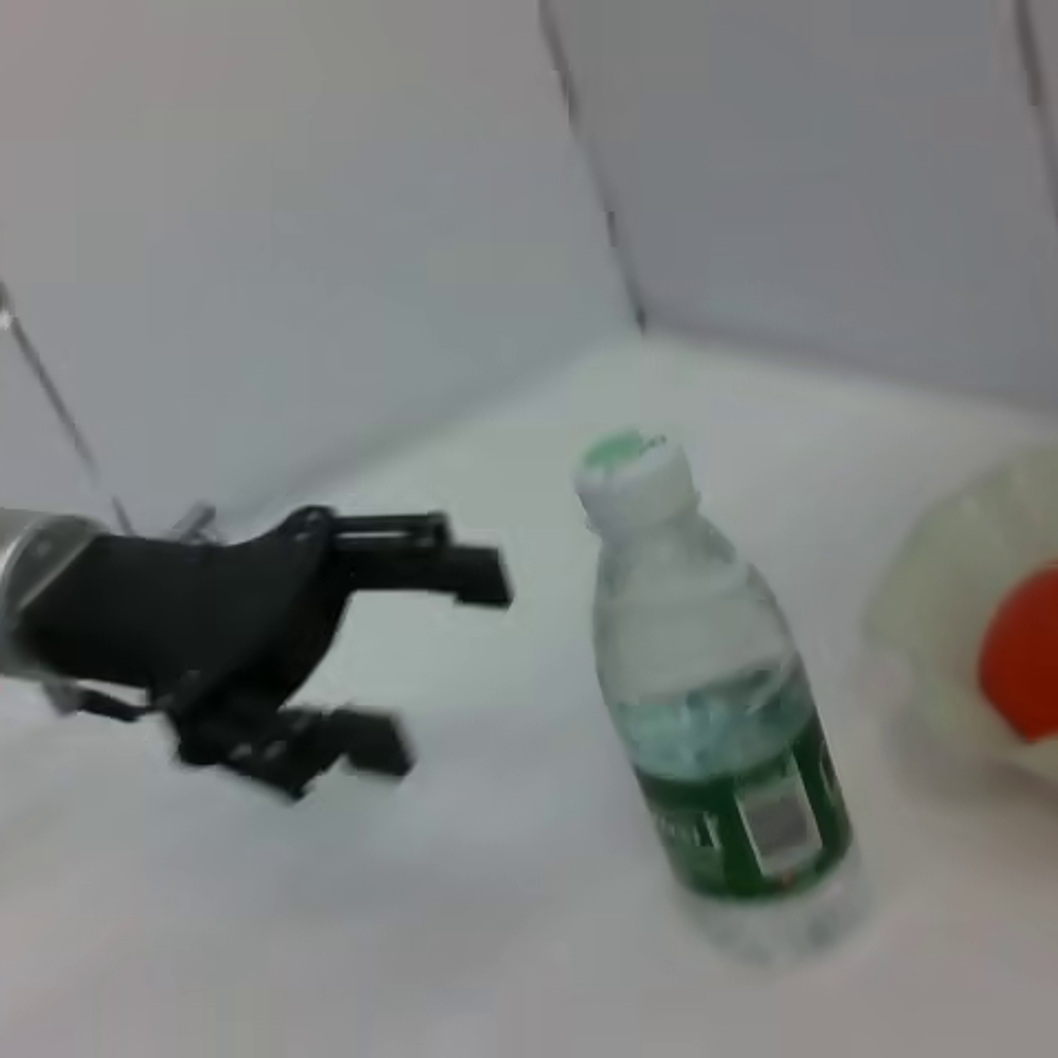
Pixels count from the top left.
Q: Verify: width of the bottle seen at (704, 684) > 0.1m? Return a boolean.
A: False
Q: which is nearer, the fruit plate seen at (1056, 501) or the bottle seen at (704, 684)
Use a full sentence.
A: For the fruit plate seen at (1056, 501) versus the bottle seen at (704, 684), closer to the camera is the bottle.
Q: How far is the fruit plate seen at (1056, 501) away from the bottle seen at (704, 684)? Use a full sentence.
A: The distance of the fruit plate seen at (1056, 501) from the bottle seen at (704, 684) is about 21.3cm.
